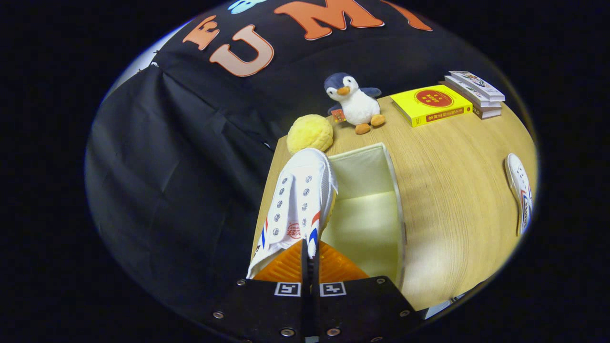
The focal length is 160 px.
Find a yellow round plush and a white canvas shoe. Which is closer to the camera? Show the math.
Yellow round plush: at (310, 134), depth ≈ 44.3 cm
White canvas shoe: at (300, 200), depth ≈ 16.2 cm
Compare the depths: 16.2 < 44.3
Closer: white canvas shoe
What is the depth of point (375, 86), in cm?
53.7
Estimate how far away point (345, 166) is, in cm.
25.7
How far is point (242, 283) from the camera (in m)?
0.06
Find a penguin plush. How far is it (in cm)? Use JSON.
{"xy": [355, 102], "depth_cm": 40.0}
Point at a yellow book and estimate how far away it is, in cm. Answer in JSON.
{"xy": [431, 105], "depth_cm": 31.7}
